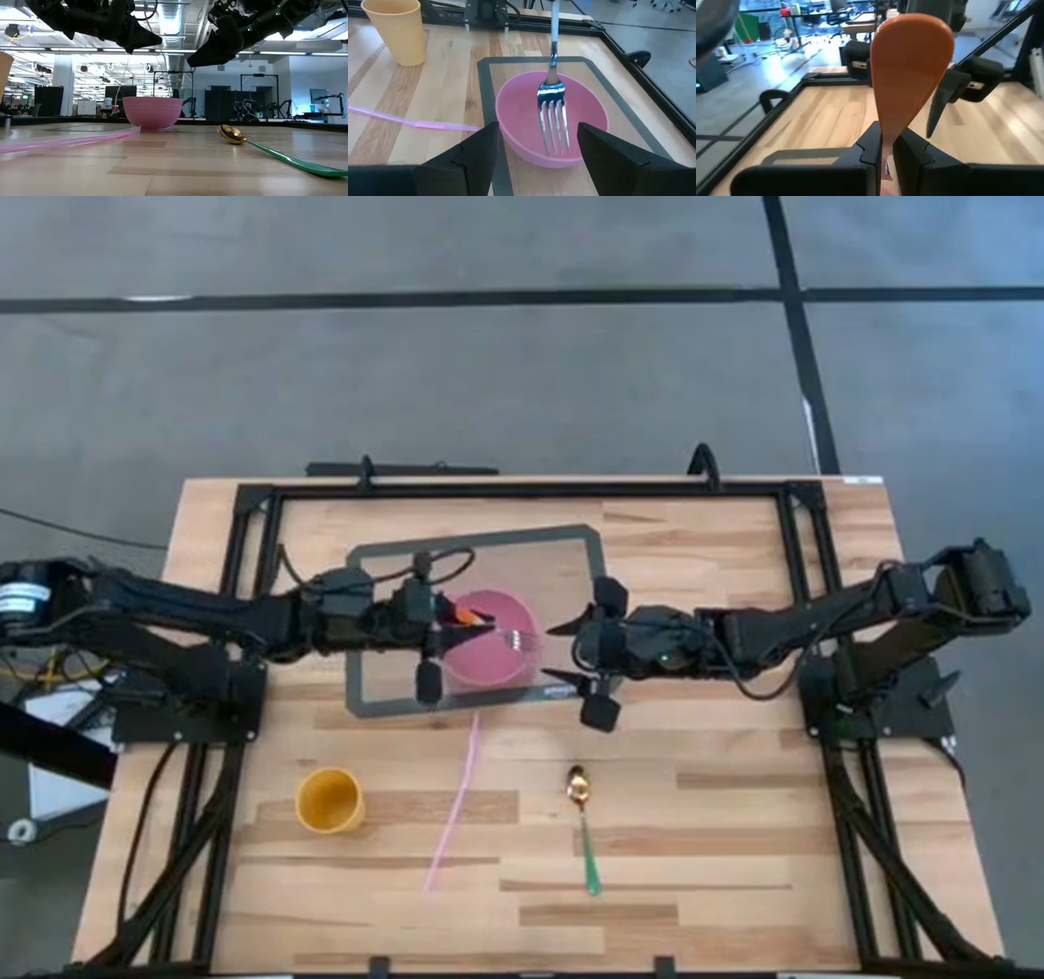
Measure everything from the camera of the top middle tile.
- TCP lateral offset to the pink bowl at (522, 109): 1.1 cm left
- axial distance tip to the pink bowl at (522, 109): 15.8 cm
